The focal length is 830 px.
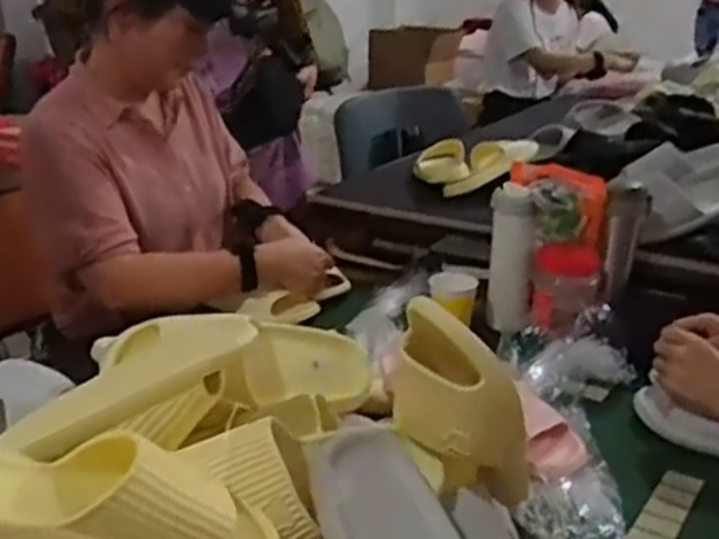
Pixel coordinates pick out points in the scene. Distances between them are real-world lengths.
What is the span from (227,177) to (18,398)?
0.812m

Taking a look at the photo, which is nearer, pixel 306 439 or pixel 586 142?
pixel 306 439

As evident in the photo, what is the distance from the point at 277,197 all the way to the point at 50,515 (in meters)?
1.653

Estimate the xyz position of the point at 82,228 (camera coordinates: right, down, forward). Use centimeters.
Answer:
(-42.3, -6.2, 126.5)

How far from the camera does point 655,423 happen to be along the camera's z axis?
3.382ft

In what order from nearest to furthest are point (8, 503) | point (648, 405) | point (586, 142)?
point (8, 503) < point (648, 405) < point (586, 142)

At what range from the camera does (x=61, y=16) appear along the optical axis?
1.790 meters

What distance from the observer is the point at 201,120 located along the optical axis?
5.091 feet

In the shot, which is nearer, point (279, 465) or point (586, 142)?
point (279, 465)

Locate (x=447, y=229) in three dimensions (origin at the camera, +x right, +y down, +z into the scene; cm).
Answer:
(16.5, -7.5, 156.6)

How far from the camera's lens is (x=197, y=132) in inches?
60.37

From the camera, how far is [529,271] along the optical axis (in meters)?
1.314

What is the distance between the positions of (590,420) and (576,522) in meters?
0.263

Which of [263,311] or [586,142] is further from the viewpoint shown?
[586,142]

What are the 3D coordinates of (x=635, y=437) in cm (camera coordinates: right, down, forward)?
(34.2, 20.9, 103.4)

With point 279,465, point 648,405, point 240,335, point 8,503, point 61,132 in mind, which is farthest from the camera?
point 61,132

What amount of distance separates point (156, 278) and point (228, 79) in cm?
77.9

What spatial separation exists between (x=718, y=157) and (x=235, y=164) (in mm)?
885

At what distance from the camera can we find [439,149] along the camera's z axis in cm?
185.8

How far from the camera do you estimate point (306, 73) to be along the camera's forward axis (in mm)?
2046

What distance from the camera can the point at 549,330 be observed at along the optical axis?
1.265 meters

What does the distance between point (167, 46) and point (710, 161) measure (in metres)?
0.943

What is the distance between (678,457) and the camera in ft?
3.263
